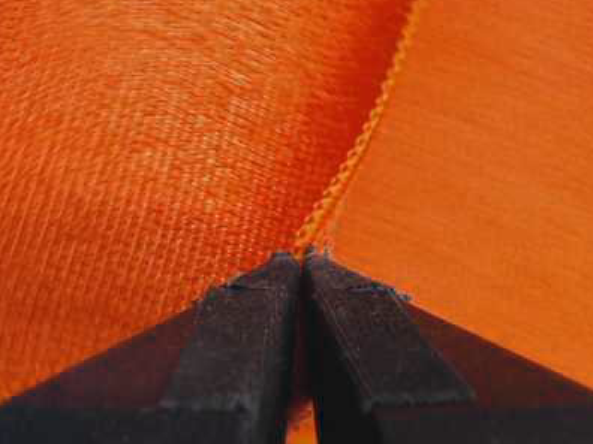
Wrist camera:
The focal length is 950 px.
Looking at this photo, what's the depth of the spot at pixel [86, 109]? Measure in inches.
approximately 7.5 inches
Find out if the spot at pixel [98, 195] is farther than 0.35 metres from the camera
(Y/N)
N
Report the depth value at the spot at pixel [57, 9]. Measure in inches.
approximately 7.7 inches
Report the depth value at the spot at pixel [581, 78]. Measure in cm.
approximately 21.1 centimetres
